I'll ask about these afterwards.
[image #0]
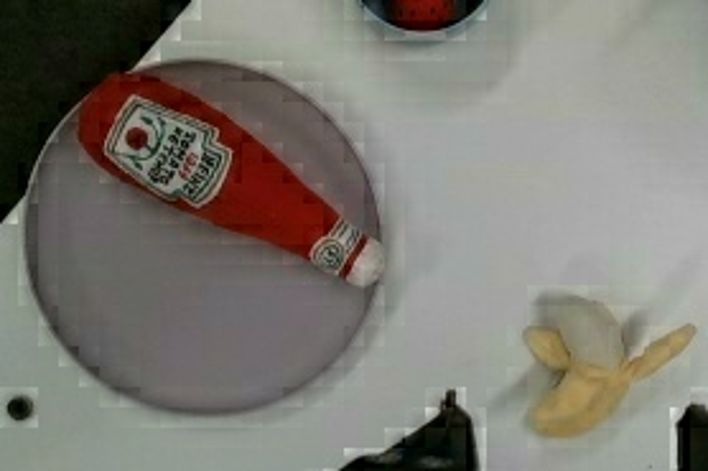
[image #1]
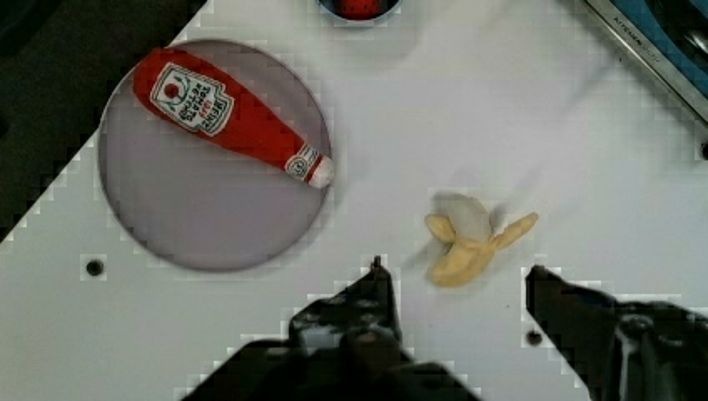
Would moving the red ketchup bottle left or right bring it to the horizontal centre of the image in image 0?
Right.
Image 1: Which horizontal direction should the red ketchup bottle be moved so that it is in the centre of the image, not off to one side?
Right.
